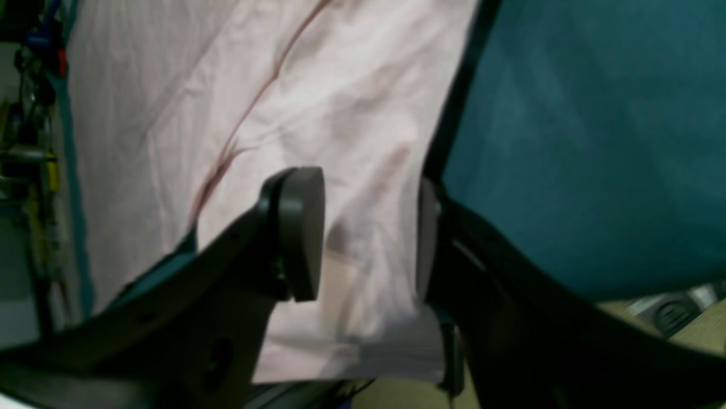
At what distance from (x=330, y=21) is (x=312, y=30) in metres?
0.01

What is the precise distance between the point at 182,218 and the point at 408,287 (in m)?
0.20

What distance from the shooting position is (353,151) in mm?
132

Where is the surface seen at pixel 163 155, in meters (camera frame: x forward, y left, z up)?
(0.261, 0.169, 0.041)

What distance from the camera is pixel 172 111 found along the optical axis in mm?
246

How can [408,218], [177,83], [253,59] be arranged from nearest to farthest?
[408,218], [253,59], [177,83]

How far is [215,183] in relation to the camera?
207mm

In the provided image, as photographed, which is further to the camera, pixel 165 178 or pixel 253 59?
pixel 165 178

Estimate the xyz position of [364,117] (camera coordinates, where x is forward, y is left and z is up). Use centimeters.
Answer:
(12.9, 0.0, 3.6)

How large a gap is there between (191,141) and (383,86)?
0.553ft

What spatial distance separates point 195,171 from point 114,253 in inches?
9.34

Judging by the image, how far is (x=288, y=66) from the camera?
15.4cm

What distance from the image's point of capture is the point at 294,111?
0.15 meters

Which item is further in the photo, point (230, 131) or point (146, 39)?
point (146, 39)

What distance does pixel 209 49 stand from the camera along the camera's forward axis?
0.666 ft

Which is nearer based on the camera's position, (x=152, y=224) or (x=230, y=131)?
(x=230, y=131)

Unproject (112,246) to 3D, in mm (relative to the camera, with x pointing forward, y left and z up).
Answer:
(367, 299, -49)

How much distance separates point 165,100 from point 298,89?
0.17 m

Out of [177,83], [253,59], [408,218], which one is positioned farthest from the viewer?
[177,83]

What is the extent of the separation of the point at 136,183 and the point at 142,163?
0.085 ft

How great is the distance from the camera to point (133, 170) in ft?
1.01

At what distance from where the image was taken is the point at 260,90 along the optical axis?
0.17m

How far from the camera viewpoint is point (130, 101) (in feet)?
0.99
